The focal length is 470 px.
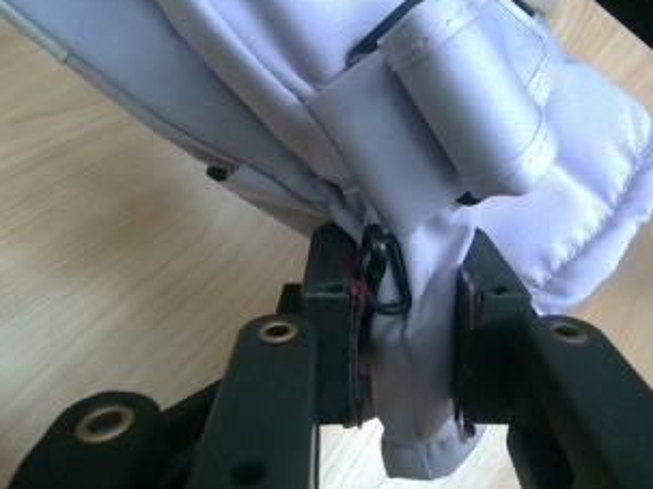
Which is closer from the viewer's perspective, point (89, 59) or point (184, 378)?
point (89, 59)

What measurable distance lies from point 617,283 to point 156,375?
258 mm

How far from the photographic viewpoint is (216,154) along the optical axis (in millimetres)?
96

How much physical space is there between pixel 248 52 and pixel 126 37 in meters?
0.024

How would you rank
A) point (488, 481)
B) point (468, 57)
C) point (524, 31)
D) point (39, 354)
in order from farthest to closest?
point (488, 481) → point (39, 354) → point (524, 31) → point (468, 57)

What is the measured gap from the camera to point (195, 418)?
0.227 feet

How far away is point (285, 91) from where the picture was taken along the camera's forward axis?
81mm

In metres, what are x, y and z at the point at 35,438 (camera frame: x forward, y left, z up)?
(0.176, 0.106, -0.071)

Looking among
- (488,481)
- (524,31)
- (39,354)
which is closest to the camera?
(524,31)

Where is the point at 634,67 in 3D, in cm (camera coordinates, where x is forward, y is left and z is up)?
(36.4, -25.0, 14.4)

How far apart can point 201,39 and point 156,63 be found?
0.012 meters

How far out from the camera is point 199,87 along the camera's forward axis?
89 millimetres

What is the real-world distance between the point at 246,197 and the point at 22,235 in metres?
0.148

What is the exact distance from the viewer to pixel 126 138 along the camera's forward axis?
23.2 centimetres

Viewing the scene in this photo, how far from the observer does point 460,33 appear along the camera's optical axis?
2.66 inches

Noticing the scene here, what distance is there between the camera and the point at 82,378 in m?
0.187

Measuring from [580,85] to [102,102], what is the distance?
0.217 m

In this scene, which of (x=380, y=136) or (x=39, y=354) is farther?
(x=39, y=354)

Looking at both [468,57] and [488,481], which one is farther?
[488,481]

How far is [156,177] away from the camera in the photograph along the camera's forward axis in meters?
0.228

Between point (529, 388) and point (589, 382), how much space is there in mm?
12

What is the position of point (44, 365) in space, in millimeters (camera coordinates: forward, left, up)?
(186, 109, -47)

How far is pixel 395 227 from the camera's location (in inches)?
3.28
